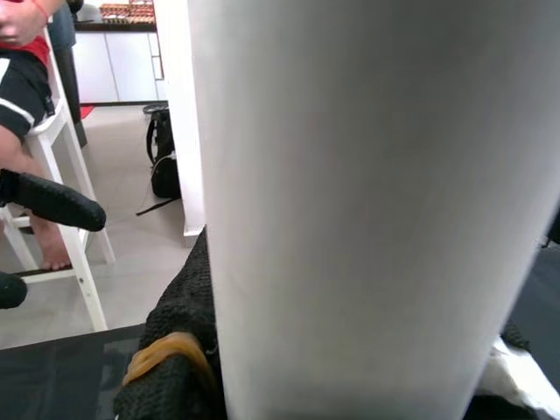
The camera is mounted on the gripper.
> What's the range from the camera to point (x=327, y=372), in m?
0.062m
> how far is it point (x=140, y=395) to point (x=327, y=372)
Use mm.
36mm
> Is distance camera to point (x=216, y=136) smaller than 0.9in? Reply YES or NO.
NO
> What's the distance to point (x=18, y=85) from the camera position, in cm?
82.0cm
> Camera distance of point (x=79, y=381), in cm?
20.5cm
